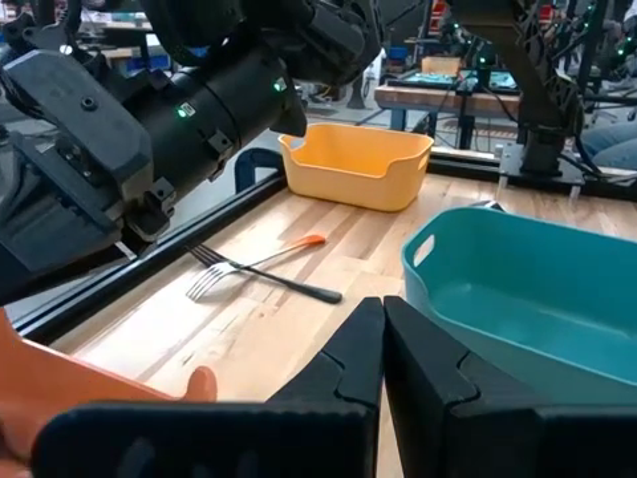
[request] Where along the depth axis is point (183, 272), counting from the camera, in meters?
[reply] It's 0.44 m away.
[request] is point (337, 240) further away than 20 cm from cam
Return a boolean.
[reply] True
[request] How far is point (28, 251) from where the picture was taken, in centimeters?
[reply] Somewhere near 20 cm.
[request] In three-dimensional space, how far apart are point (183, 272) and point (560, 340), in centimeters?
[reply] Approximately 35 cm.
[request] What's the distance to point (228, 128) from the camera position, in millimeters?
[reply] The depth is 251 mm.
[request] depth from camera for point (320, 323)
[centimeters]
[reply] The depth is 37 cm.
